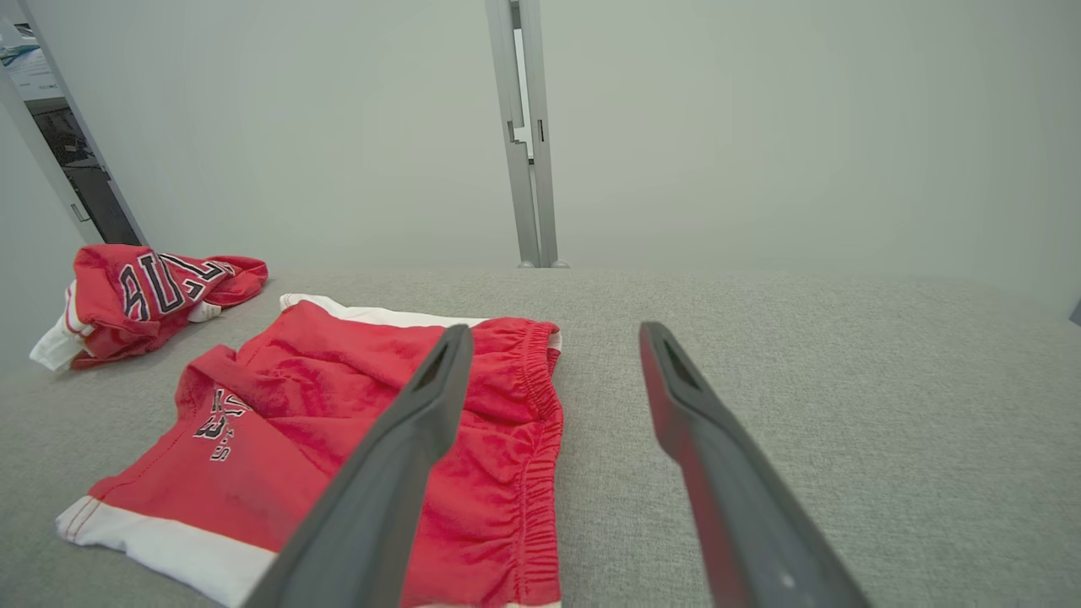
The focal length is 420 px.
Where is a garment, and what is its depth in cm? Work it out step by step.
Location: (140, 290)
Edges: (149, 248), (149, 351)
Size in the image = 351 - 248 = 103 px
Physical size ≈ 10.0 cm
Depth = focal length * physical size / size in the image = 420 * 10.0 / 103 = 40.8 cm
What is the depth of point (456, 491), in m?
0.21
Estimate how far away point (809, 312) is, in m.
0.36
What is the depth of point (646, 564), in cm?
19.3
